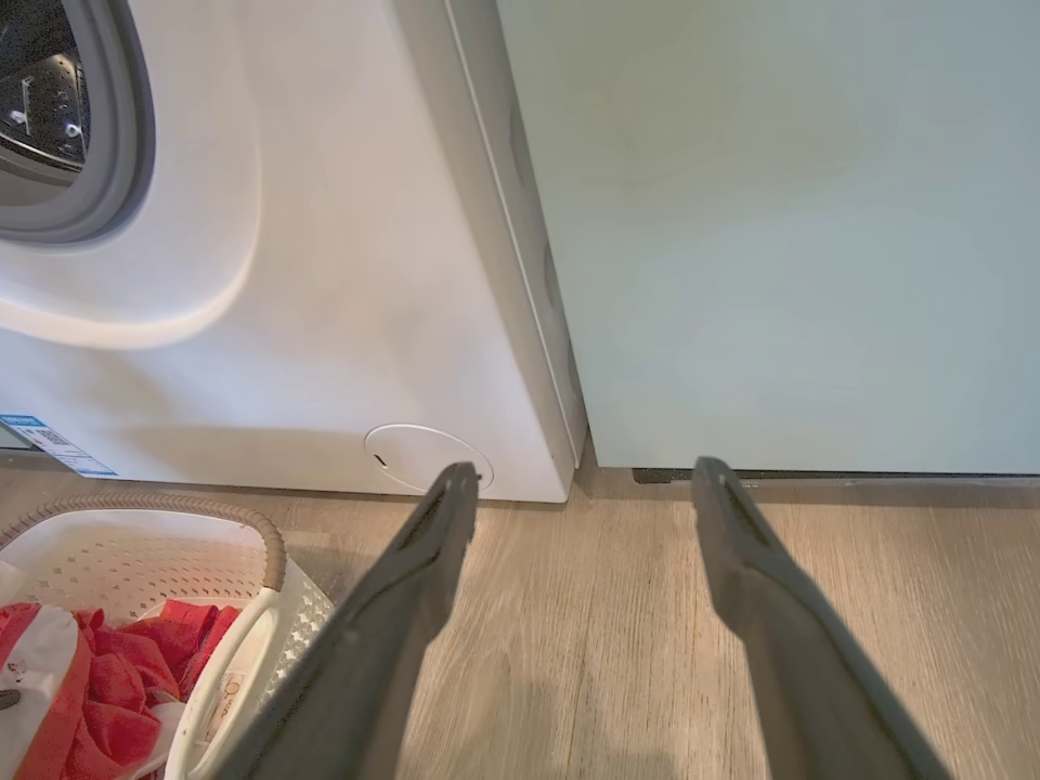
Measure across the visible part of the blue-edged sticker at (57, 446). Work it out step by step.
True span ≈ 10.8 cm
Endpoints: (11, 415), (101, 476)
Apparent span = sqrt((101 - 11)^2 + (476 - 415)^2) = 109 px
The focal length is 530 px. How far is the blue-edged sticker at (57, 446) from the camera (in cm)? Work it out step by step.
Depth = focal length * true span / apparent span = 530 * 10.8 / 109 = 52.5 cm
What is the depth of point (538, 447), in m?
0.403
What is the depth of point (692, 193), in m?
0.235
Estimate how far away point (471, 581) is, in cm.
46.3
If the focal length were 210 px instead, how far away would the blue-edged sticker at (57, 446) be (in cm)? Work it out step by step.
Depth = focal length * true span / apparent span = 210 * 10.8 / 109 = 20.8 cm
